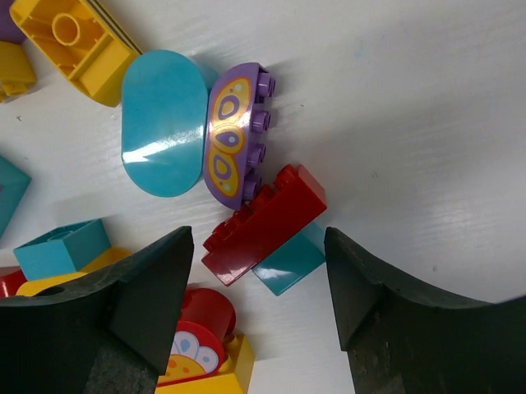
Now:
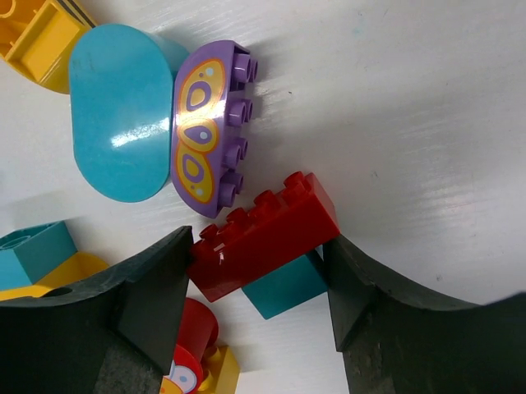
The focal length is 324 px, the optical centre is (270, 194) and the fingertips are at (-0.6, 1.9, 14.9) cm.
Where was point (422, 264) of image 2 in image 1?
[420, 256]
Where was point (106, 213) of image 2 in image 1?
[139, 210]
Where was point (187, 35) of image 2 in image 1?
[216, 58]
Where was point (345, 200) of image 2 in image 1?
[349, 198]
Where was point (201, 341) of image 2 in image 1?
[222, 327]
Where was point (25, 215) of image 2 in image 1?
[67, 213]
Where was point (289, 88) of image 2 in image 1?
[301, 101]
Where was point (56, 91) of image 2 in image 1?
[104, 104]
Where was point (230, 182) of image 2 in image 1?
[252, 180]
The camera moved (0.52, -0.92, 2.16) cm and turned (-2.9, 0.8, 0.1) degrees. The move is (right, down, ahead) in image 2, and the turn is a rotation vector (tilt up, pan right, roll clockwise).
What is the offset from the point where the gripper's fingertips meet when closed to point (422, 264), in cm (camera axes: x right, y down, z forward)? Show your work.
Match in image 1: (420, 256)
Lens distortion: small
Without the rotation = (420, 256) rotated by (2.9, -0.8, -0.1) degrees = (413, 239)
Parallax in y = 239 - 264 = -25 px
Pixels from centre = 239 - 194 = 45 px
Depth = (focal length · move down - pixels from centre · move ahead) / parallax = (324 · (-0.92) - 45 · 2.16) / (-25) = (-298.08 - 97.2) / (-25) = -395.28 / (-25) = 15.8 cm
Right of the camera = (x - centre x) · depth / focal length = (422 - 270) · 15.8 / 324 = 7.4 cm
Down from the camera = (y - centre y) · depth / focal length = (264 - 194) · 15.8 / 324 = 3.4 cm
Offset = (right, down, depth) - fingertips = (7.4, 3.4, 15.8) - (-0.6, 1.9, 14.9) = (8.0, 1.5, 0.9) cm
Would closing now pinch that exact spot? no
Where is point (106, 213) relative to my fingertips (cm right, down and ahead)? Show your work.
Match in image 1: (139, 210)
Lens distortion: small
Without the rotation = (139, 210) rotated by (2.9, -0.8, -0.1) degrees = (134, 194)
Parallax in x = 134 - 106 = 28 px
Pixels from centre = 134 - 270 = -136 px
Depth = (focal length · move right - pixels from centre · move ahead) / parallax = (324 · 0.52 - (-136) · 2.16) / 28 = (168.48 - (-293.76)) / 28 = 462.24 / 28 = 16.5 cm
Right of the camera = (x - centre x) · depth / focal length = (106 - 270) · 16.5 / 324 = -8.4 cm
Down from the camera = (y - centre y) · depth / focal length = (213 - 194) · 16.5 / 324 = 1.0 cm
Offset = (right, down, depth) - fingertips = (-8.4, 1.0, 16.5) - (-0.6, 1.9, 14.9) = (-7.8, -0.9, 1.6) cm
Would closing now pinch that exact spot? no
